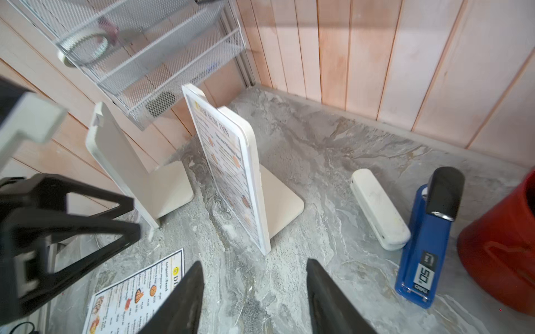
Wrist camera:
<question>To reach the blue stapler, does the DIM SUM INN menu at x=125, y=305 need to go left or right, judging by the image?</question>
<answer>Right.</answer>
<question>Would a robot that picked up the blue stapler and carried it to the DIM SUM INN menu need to move it farther from the camera or closer to the camera?</question>
<answer>Farther.</answer>
<question>Toward the blue stapler, does the DIM SUM INN menu need to move up or down in the image?</question>
<answer>Up.</answer>
